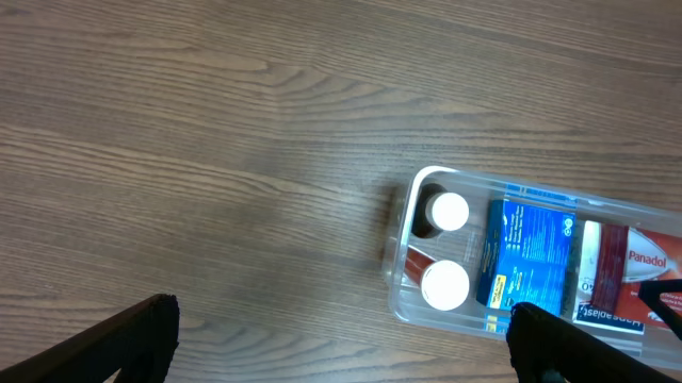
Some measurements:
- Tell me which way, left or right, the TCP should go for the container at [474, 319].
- The answer is right.
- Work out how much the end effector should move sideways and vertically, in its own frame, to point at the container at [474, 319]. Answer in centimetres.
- The gripper should go 13.8 centimetres right and 20.5 centimetres down.
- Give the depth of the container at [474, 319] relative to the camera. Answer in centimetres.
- Roughly 35.8 centimetres.
